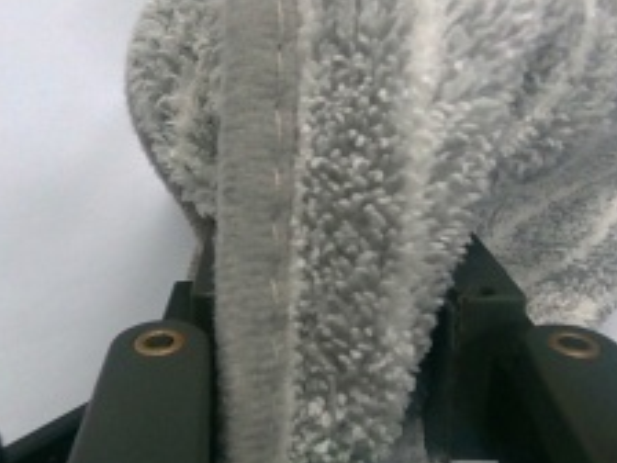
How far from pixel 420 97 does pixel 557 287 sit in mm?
85

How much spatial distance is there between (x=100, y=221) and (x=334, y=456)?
12.7cm

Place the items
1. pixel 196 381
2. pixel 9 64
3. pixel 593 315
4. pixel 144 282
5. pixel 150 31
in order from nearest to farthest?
pixel 196 381 < pixel 150 31 < pixel 593 315 < pixel 144 282 < pixel 9 64

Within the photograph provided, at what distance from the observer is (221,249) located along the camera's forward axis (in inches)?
3.14

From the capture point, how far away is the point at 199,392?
68 mm

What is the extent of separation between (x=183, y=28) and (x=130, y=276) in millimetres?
92

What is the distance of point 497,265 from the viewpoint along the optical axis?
3.63 inches

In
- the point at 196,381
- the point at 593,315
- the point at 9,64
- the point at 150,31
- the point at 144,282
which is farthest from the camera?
the point at 9,64

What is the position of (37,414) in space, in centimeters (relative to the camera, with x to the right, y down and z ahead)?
(-7.0, 4.8, 15.1)

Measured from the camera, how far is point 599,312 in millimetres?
144

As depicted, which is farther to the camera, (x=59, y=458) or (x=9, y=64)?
(x=9, y=64)

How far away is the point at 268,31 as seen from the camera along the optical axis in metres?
0.077

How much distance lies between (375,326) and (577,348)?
27mm

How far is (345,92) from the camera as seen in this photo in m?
0.076

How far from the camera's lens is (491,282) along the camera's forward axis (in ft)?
0.285

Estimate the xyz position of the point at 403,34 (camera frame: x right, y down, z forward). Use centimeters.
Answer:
(1.2, -2.5, 7.6)

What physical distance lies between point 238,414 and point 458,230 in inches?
1.48

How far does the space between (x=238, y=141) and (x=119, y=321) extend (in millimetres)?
104

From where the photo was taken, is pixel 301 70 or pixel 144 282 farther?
pixel 144 282

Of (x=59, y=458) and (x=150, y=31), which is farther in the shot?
(x=150, y=31)

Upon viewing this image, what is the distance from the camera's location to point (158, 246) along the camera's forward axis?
0.584 ft

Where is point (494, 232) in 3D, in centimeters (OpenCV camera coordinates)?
(4.3, 0.0, 13.8)

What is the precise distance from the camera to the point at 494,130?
0.264ft
